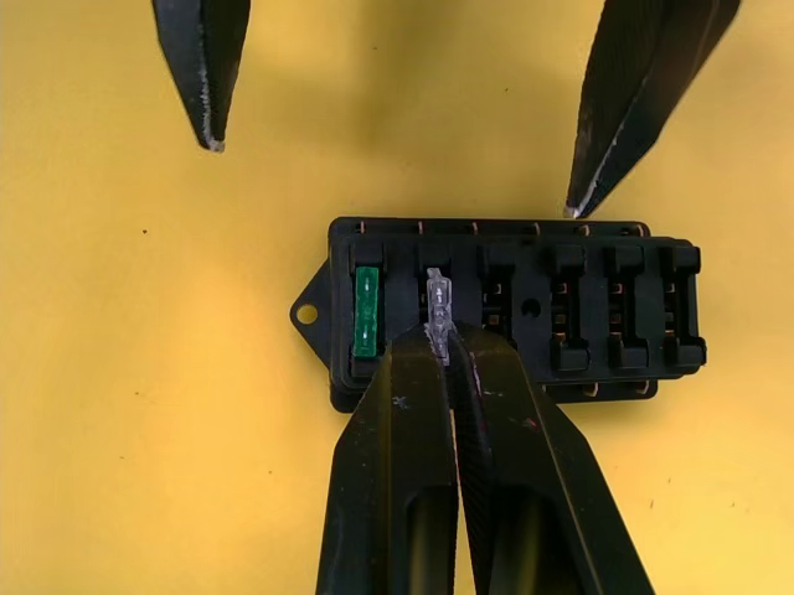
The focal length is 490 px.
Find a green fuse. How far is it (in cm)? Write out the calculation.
Position in the image: (369, 312)
Opposite edges: (365, 359), (367, 267)
Size in pixels = √((367 − 365)² + (359 − 267)²) = 92 px
Real size ≈ 2.0 cm
Depth = focal length × real size ÷ size in pixels = 490 × 2.0 ÷ 92 = 10.7 cm
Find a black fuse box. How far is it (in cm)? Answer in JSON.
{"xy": [584, 310], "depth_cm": 11.7}
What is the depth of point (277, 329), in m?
0.129
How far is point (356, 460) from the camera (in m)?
0.063
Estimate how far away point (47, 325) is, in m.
0.121
